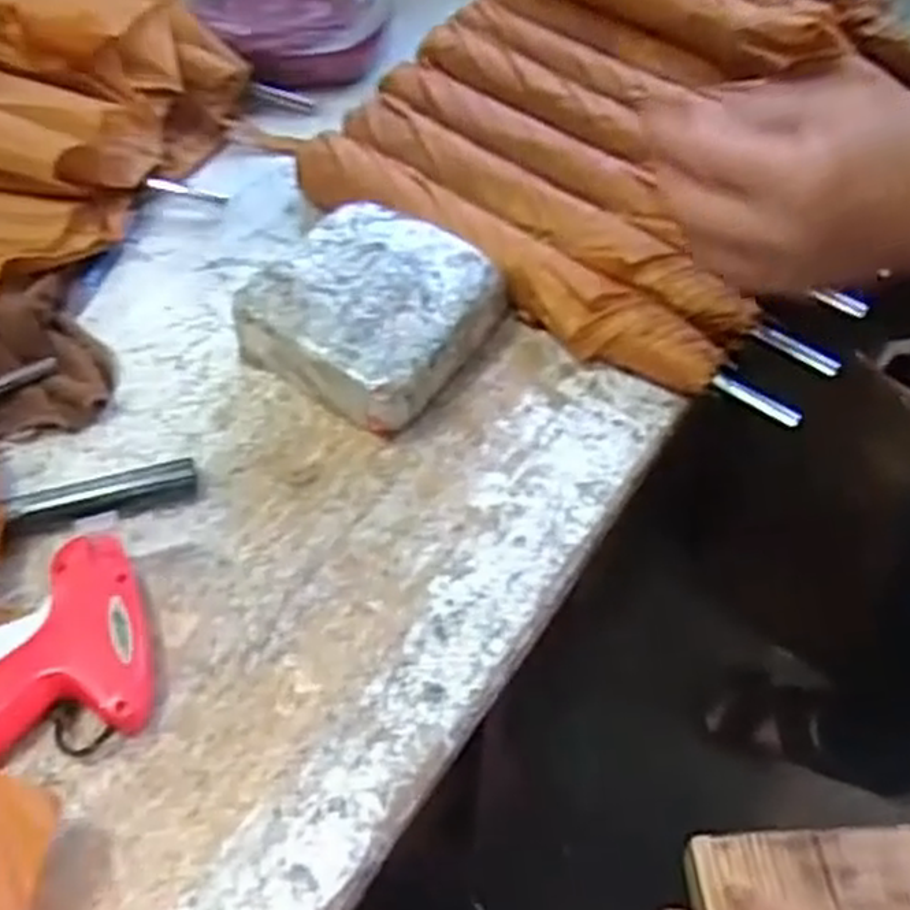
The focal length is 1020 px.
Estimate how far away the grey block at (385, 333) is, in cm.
59.5
